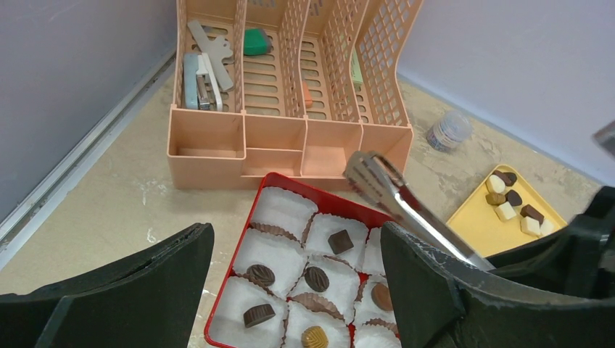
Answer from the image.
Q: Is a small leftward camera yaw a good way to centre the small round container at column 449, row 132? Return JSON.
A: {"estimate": "no"}
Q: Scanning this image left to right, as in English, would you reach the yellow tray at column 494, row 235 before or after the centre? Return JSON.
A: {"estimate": "after"}
